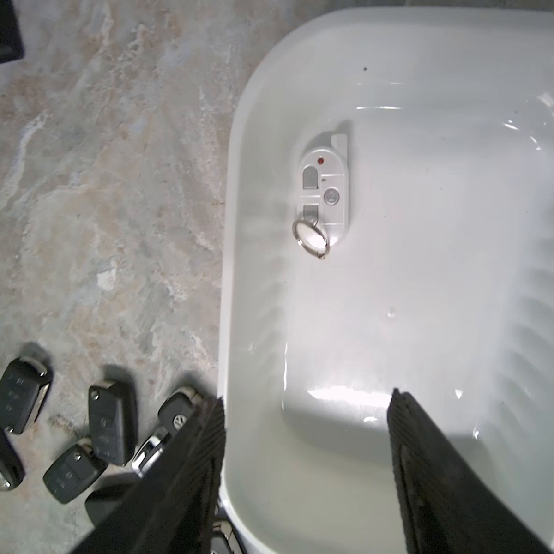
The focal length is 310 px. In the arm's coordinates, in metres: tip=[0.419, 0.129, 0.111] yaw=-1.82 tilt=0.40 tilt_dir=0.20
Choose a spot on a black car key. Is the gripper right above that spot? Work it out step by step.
Black car key: pixel (24, 383)
Where the gripper would land: (335, 342)
Offset right in the image ≈ -0.240 m
Offset up in the image ≈ -0.045 m
Image right, in the arm's axes = (cos(yaw), sin(yaw)) = (cos(-1.82), sin(-1.82)) = (-0.247, -0.969)
Image up, in the arm's axes = (-sin(yaw), cos(yaw)) = (0.969, -0.247)
Move = offset right * image right + offset up * image up = -0.240 * (-0.247, -0.969) + (-0.045) * (0.969, -0.247) = (0.016, 0.244) m
Target = tip + move = (0.419, 0.129) + (0.016, 0.244) = (0.435, 0.373) m
Distance to move = sqrt(0.016^2 + 0.244^2) = 0.245 m
Lined up (within 0.02 m)? 0.245 >= 0.02, so no
